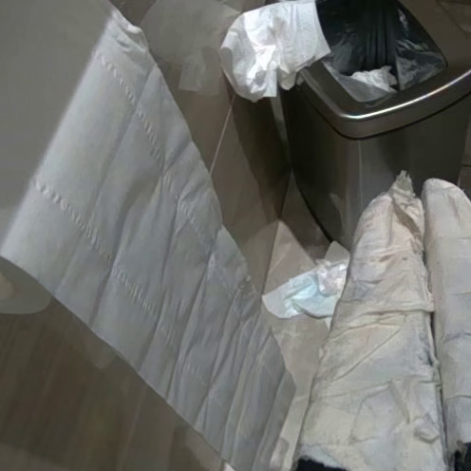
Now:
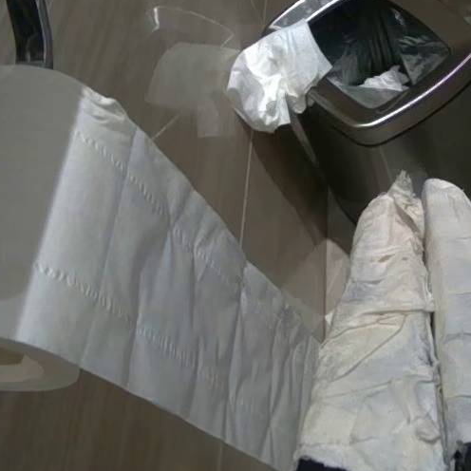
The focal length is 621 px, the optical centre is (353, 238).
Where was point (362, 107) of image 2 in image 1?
[350, 98]
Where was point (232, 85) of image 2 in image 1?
[226, 45]
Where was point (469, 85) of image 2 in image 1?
[458, 102]
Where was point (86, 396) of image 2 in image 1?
[23, 327]
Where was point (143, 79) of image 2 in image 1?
[137, 16]
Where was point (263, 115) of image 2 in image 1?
[250, 82]
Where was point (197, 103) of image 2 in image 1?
[187, 54]
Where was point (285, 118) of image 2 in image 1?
[271, 90]
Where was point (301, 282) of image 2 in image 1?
[247, 257]
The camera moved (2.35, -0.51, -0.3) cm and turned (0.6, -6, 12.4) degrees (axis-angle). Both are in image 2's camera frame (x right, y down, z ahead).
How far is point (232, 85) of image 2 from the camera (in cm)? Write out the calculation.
Match in image 1: (226, 45)
Lens distortion: small
With the camera's turn undone = (226, 45) rotated by (-0.6, 6, -12.4) degrees = (256, 80)
Parallax in x = 256 - 232 = 24 px
Pixels from centre = 256 - 353 = -97 px
Depth = (focal length * move right - pixels from centre * move ahead) / parallax = (621 * 2.35 - (-97) * (-0.3)) / 24 = (1459.35 - 29.1) / 24 = 1430.25 / 24 = 59.6 cm
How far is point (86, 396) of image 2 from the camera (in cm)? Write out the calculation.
Match in image 1: (23, 327)
Lens distortion: small
With the camera's turn undone = (23, 327) rotated by (-0.6, 6, -12.4) degrees = (127, 388)
Parallax in x = 127 - 86 = 41 px
Pixels from centre = 127 - 353 = -226 px
Depth = (focal length * move right - pixels from centre * move ahead) / parallax = (621 * 2.35 - (-226) * (-0.3)) / 41 = (1459.35 - 67.8) / 41 = 1391.55 / 41 = 33.9 cm
